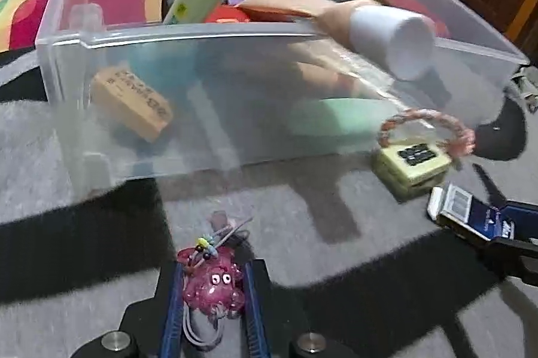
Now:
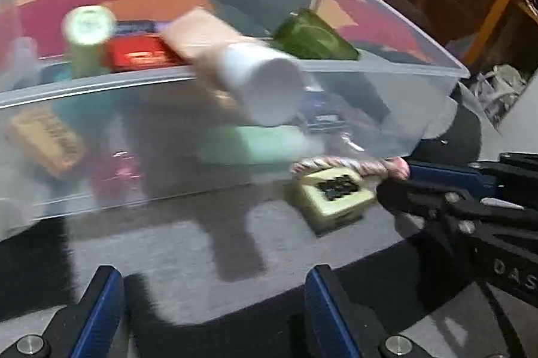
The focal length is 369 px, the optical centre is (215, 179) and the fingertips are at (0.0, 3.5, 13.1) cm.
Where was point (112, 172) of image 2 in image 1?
[201, 136]
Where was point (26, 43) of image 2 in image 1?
[94, 8]
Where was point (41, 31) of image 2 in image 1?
[104, 0]
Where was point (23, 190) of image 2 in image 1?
[109, 148]
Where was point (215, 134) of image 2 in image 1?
[301, 106]
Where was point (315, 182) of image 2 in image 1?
[396, 151]
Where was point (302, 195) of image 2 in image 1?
[384, 165]
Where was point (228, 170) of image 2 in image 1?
[315, 140]
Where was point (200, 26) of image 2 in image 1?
out of view
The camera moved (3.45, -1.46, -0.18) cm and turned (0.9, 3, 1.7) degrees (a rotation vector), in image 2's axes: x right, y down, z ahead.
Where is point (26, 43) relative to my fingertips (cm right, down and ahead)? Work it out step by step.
Match in image 1: (94, 8)
Lens distortion: too large to triangulate
Estimated depth ≈ 22.7 cm
Right of the camera ≈ -13.6 cm
Down from the camera ≈ -9.8 cm
From the fingertips = (right, down, depth) - fingertips = (-13.6, -9.8, 22.7) - (0.0, 3.5, 13.1) = (-13.6, -13.3, 9.6) cm
Would the fingertips close on that exact spot? no
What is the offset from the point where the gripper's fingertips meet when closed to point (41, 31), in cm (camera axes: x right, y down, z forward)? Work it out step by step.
Match in image 1: (104, 0)
Lens distortion: too large to triangulate
Estimated depth ≈ 22.9 cm
Right of the camera ≈ -12.6 cm
Down from the camera ≈ -10.7 cm
From the fingertips = (right, down, depth) - fingertips = (-12.6, -10.7, 22.9) - (0.0, 3.5, 13.1) = (-12.6, -14.2, 9.8) cm
Would the fingertips close on that exact spot? no
